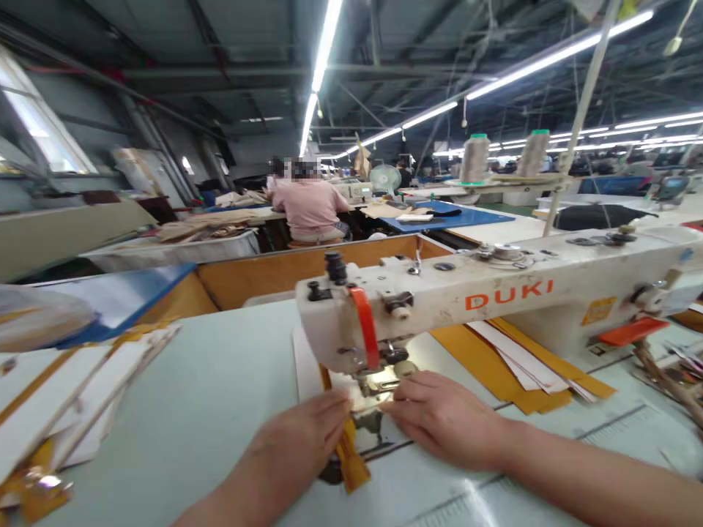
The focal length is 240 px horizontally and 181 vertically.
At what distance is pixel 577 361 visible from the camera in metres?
0.298

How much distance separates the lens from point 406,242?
1067 millimetres

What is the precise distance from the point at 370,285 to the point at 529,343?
292 millimetres

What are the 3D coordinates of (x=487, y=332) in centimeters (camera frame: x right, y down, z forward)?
(21.9, 14.7, 35.2)

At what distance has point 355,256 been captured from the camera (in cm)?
105.0

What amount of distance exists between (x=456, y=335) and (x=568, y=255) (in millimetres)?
233

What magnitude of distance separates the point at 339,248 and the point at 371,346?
883 millimetres

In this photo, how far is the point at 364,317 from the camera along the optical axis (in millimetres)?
166

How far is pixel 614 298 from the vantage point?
0.251 metres

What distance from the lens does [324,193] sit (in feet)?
5.016

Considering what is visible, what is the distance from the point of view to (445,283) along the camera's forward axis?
0.210 m

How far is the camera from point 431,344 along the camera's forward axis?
37.5 centimetres

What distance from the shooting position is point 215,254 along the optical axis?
138.3 cm

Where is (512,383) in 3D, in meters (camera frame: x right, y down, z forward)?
(0.204, 0.203, 0.276)

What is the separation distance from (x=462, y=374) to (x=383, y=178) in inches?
92.39

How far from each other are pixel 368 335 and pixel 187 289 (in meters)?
0.989

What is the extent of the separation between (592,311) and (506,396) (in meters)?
0.180

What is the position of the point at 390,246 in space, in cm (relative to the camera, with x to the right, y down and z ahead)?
(18.0, -10.6, 105.6)
